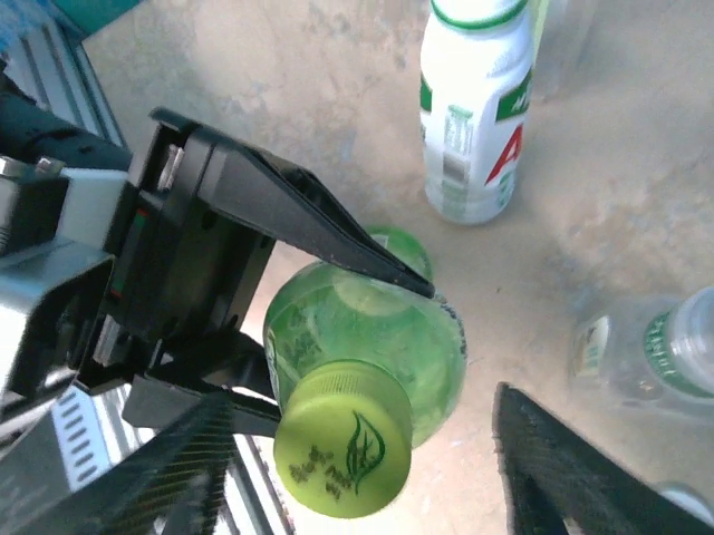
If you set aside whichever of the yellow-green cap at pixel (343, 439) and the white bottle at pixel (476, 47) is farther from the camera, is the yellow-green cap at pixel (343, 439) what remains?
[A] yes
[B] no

A

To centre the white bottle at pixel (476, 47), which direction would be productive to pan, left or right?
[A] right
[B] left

A

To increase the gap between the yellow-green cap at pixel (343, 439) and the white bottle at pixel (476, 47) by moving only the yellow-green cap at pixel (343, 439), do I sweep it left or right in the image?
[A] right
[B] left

B

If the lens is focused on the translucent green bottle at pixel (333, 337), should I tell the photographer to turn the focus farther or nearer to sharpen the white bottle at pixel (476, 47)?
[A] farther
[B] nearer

A

